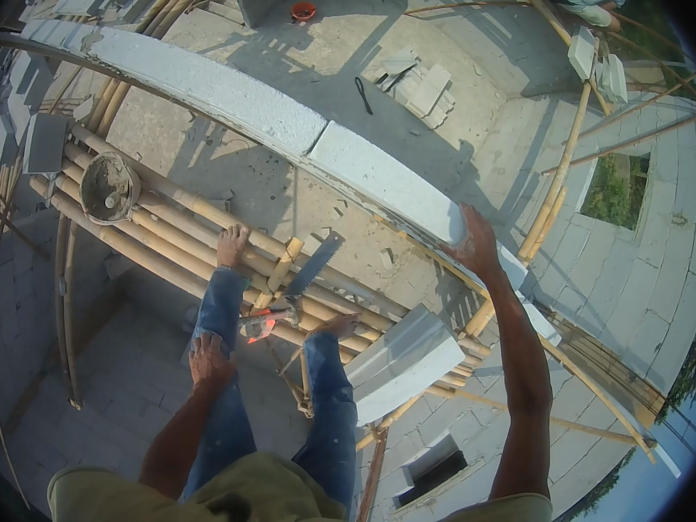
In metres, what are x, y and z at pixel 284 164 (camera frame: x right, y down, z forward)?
(-0.610, -0.933, 2.439)

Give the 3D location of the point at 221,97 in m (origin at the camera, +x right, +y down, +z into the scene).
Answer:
(-0.205, -0.270, 0.344)

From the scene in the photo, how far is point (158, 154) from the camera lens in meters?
2.045

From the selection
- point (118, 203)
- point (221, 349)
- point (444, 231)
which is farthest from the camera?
point (118, 203)

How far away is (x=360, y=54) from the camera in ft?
7.433

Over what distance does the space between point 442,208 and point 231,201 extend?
7.700 ft

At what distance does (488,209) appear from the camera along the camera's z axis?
7.390ft

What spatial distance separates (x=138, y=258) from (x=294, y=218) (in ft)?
6.199

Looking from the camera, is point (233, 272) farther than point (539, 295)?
No

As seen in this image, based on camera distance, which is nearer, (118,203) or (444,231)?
(444,231)

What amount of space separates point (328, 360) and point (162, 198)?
32.53 inches

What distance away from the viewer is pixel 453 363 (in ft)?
3.407

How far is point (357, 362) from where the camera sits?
3.739 feet

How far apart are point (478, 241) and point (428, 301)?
1959 mm

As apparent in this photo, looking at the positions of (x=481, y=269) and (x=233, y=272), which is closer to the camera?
(x=481, y=269)

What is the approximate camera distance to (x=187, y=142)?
206.6cm

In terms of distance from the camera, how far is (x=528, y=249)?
126.6cm

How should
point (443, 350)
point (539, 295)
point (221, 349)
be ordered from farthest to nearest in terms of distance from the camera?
1. point (539, 295)
2. point (443, 350)
3. point (221, 349)

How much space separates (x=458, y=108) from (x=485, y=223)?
2.961 meters

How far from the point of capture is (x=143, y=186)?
0.732 m

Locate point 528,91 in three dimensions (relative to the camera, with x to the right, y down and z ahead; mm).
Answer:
(2260, -2062, 2227)

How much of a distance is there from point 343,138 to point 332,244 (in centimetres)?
59.2

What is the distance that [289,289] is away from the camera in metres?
0.990
